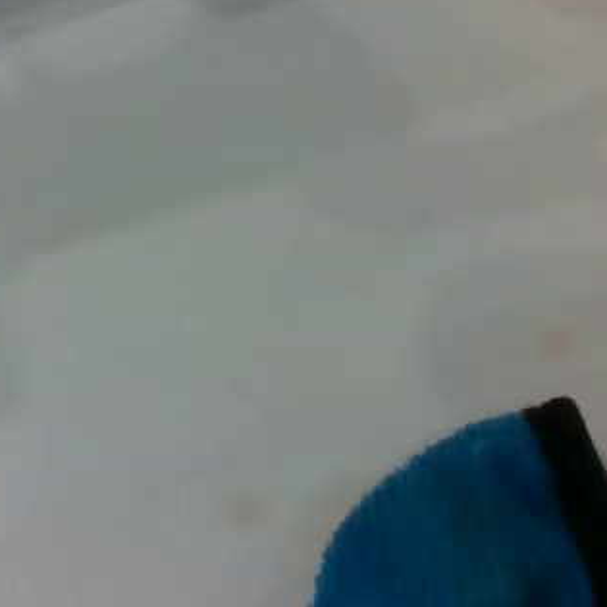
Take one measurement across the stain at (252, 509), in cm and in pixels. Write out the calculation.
True size ≈ 1.1 cm
Edge pixels: (224, 509), (272, 509)
Apparent size = 272 - 224 = 48 px
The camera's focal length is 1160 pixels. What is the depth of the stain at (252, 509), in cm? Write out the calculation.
Depth = focal length × true size / apparent size = 1160 × 1.1 / 48 = 26.6 cm
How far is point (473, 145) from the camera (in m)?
0.30
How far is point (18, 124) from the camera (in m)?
0.34
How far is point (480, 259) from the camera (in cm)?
28.3
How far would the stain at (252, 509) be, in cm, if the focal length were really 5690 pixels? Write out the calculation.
Depth = focal length × true size / apparent size = 5690 × 1.1 / 48 = 130.4 cm
